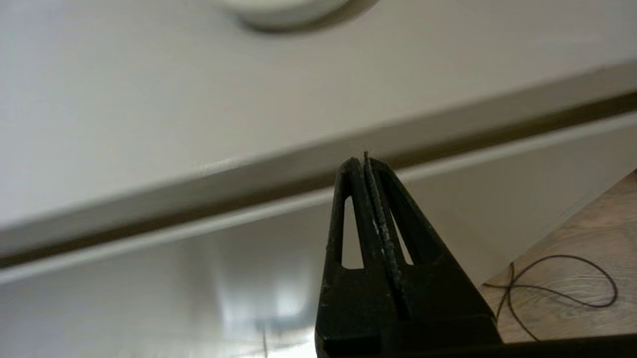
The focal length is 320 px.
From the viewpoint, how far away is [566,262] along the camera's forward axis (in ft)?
3.169

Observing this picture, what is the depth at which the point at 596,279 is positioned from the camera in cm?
93.3

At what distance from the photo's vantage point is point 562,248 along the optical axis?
3.231ft

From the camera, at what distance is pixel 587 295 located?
915 mm

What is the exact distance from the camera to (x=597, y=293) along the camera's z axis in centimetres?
91.6
